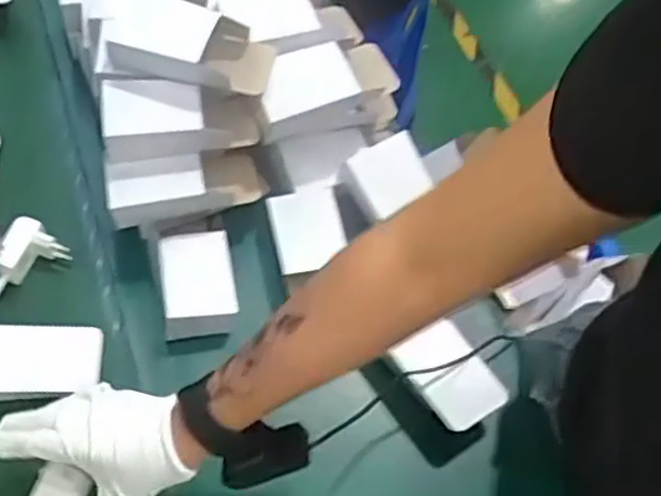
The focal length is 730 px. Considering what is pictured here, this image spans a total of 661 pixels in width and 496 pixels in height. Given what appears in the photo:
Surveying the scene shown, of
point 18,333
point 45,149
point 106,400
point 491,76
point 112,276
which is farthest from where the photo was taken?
point 491,76

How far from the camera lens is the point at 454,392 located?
2.101 feet

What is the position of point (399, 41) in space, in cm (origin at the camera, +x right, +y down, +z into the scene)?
(11.5, -36.6, 137.1)

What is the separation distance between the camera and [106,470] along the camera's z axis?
0.502 metres

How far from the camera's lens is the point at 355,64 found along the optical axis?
73.6cm

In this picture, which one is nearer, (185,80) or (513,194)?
(513,194)

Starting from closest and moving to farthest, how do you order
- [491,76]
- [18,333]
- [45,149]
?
[18,333] < [45,149] < [491,76]

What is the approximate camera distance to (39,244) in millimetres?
692

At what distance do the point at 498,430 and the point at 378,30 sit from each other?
0.859 m

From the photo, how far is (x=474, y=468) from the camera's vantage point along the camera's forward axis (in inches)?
25.84

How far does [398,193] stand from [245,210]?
0.487 ft

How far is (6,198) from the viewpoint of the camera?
748 millimetres

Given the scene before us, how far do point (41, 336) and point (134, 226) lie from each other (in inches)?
5.47

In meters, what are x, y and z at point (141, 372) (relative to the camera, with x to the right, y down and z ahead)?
(-0.177, 0.116, 0.664)

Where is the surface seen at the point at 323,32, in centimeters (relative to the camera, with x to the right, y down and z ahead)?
(-0.9, -20.5, 72.3)

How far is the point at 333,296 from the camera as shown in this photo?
0.444 metres

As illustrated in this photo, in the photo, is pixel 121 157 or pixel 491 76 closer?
pixel 121 157

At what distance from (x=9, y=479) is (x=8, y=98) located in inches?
16.66

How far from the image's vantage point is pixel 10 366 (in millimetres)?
602

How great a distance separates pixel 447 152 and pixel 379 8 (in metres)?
0.293

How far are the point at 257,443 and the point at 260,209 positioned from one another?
0.963 ft

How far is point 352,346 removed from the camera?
0.463 metres
